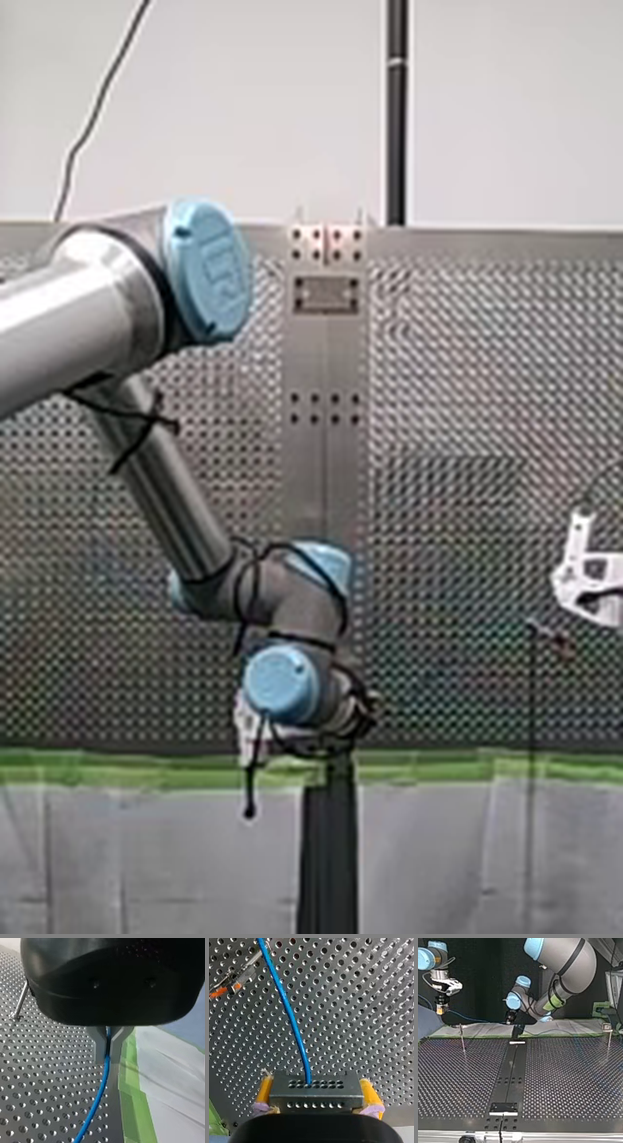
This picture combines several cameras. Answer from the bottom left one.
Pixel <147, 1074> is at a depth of 19.6 in.
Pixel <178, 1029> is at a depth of 38.9 in.
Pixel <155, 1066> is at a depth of 21.9 in.
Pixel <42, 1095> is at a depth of 11.8 in.
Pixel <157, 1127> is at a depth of 14.3 in.
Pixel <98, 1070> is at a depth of 16.2 in.
